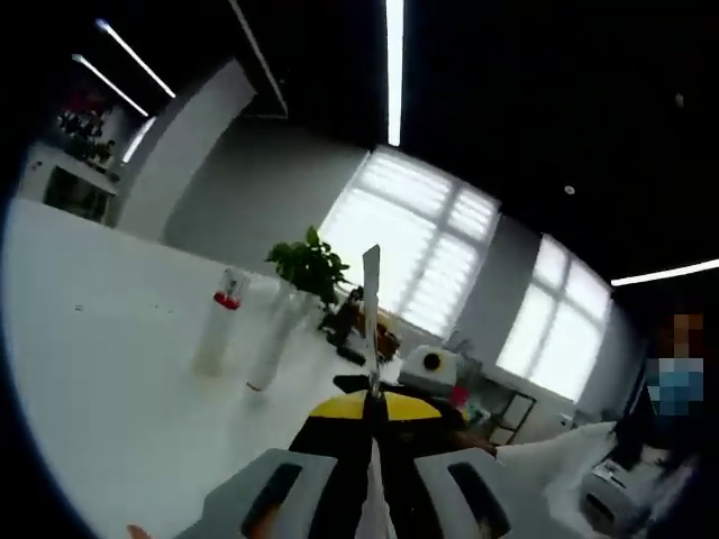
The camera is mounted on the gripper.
[INFO] depth reading for the surface at (x=234, y=165): 2.4 metres
[INFO] distance from camera to the surface at (x=517, y=310): 2.1 metres
[INFO] straight-line distance the surface at (x=256, y=212) to the surface at (x=234, y=165): 0.9 metres
[INFO] dist the surface at (x=228, y=449) to the surface at (x=517, y=310): 2.6 metres
[INFO] nearest pick (the surface at (x=228, y=449), the surface at (x=237, y=350)): the surface at (x=228, y=449)
[INFO] the surface at (x=206, y=138) observed depth: 1.7 metres
[INFO] distance from camera to the surface at (x=290, y=239): 2.3 metres
[INFO] the surface at (x=256, y=212) range from camera: 2.3 metres
